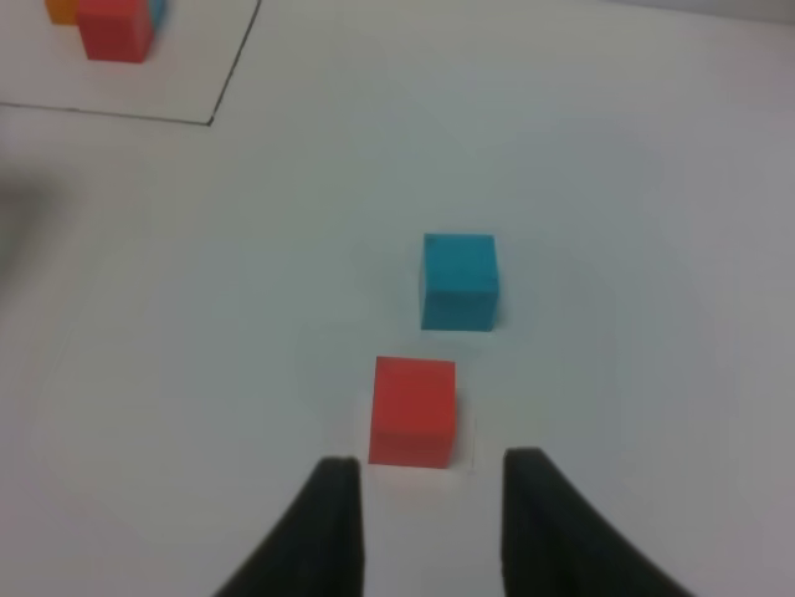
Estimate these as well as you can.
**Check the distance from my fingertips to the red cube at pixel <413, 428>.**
240 millimetres

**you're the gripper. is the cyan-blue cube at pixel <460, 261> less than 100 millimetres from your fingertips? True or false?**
False

